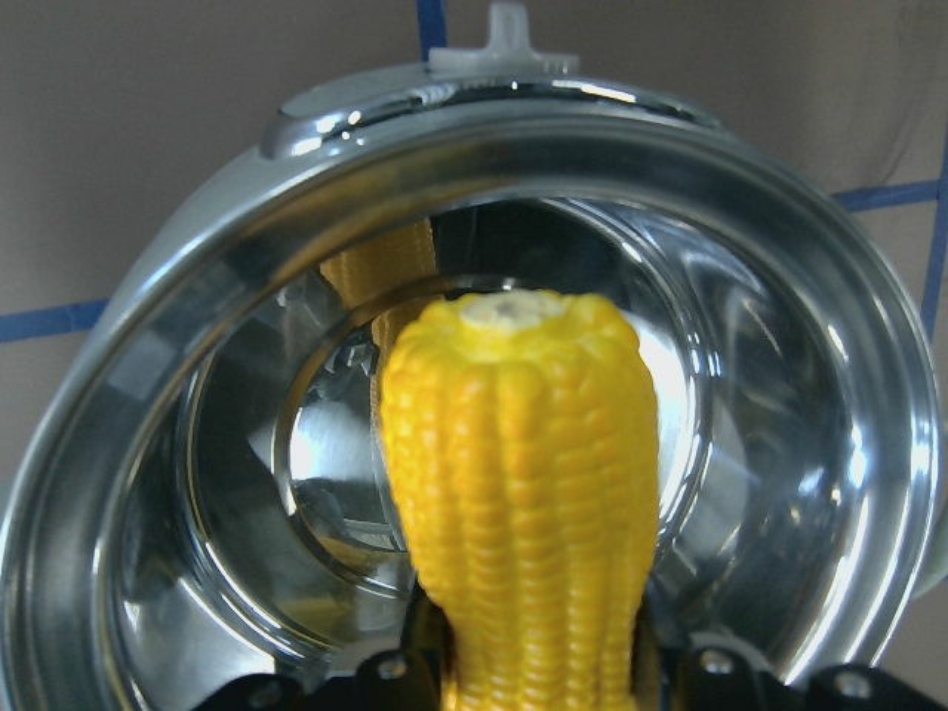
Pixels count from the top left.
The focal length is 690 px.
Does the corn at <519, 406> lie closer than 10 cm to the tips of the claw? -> yep
